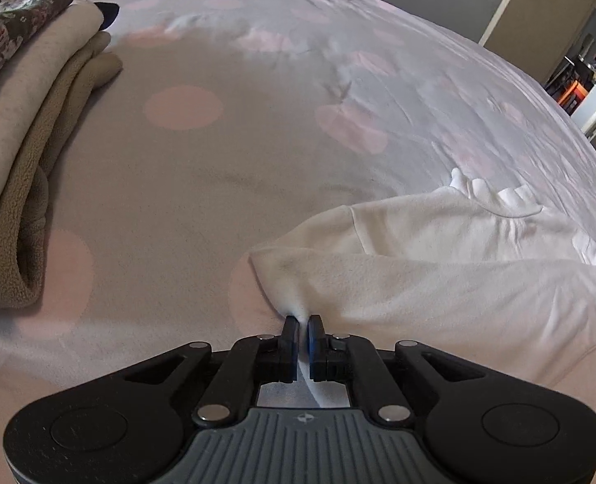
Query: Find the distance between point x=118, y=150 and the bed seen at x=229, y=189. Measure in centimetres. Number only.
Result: 10
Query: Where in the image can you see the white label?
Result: No white label in view.
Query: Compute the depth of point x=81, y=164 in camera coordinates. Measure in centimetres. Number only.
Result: 18
